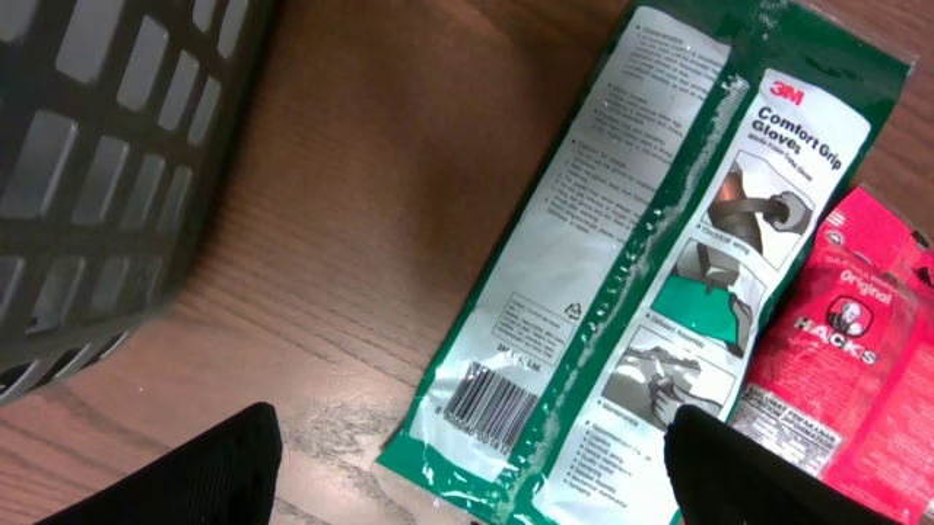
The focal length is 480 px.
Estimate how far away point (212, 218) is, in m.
0.229
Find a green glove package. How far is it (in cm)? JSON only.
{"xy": [737, 101], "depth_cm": 22.2}
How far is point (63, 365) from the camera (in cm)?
16.5
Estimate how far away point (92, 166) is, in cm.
13.5
